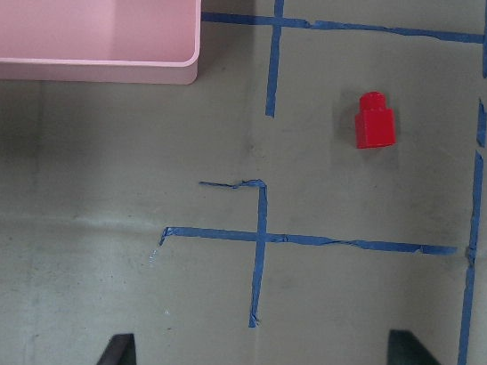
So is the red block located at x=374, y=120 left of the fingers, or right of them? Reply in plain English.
Right.
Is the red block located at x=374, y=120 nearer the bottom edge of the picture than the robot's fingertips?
No.
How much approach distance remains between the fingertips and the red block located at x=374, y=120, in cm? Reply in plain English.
Something like 28.2 centimetres.
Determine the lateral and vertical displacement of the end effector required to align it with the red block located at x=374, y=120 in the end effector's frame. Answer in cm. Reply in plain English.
Move 13.8 centimetres right and 10.2 centimetres up.
